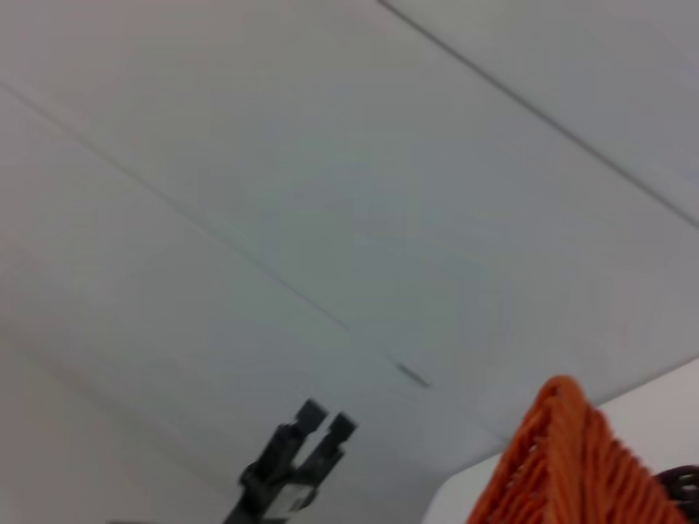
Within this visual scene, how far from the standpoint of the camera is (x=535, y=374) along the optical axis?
60.3 centimetres

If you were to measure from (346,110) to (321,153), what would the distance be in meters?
0.047

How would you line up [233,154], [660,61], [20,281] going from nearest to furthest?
1. [660,61]
2. [233,154]
3. [20,281]

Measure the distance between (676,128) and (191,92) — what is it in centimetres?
38.4

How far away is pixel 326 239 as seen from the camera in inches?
23.98

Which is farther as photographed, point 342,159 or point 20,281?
point 20,281

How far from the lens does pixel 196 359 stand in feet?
2.545

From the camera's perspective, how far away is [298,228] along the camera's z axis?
24.20 inches

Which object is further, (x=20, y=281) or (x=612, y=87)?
(x=20, y=281)

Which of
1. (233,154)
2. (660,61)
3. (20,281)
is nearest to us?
(660,61)

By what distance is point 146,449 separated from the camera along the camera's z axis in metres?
0.879

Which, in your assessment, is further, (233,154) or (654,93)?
(233,154)

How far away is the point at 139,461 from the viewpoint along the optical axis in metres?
0.864

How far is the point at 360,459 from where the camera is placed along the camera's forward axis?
2.497 feet

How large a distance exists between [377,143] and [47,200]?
1.298 ft

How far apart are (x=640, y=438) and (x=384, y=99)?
32.9cm

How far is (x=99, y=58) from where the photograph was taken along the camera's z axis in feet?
1.944

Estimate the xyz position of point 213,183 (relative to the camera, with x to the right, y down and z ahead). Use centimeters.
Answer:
(-13.5, -7.5, 62.2)

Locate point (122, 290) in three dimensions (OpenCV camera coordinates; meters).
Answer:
(-0.266, 0.031, 0.756)

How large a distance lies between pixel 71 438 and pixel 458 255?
22.59 inches

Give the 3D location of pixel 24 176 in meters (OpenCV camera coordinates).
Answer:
(-0.353, -0.093, 0.710)

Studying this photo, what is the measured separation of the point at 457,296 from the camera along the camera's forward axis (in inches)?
23.18

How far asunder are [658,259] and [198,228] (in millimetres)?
418
